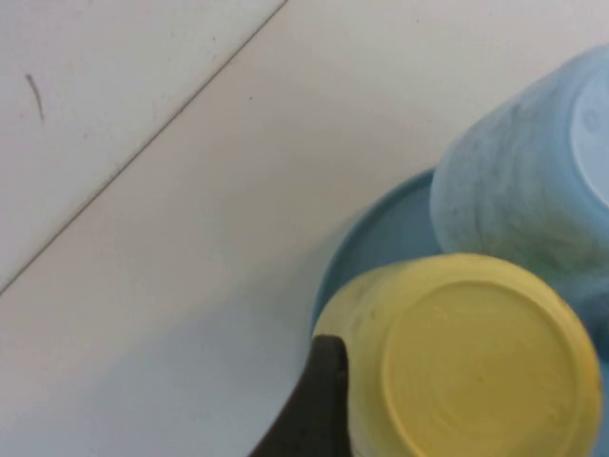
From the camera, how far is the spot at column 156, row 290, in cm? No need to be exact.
29 cm
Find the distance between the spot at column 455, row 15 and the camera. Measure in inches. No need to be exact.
13 in
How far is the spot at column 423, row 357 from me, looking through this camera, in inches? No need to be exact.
5 in
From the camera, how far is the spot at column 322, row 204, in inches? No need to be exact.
12 in
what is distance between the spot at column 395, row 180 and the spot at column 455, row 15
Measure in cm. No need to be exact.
10 cm
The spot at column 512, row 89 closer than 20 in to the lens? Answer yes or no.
yes
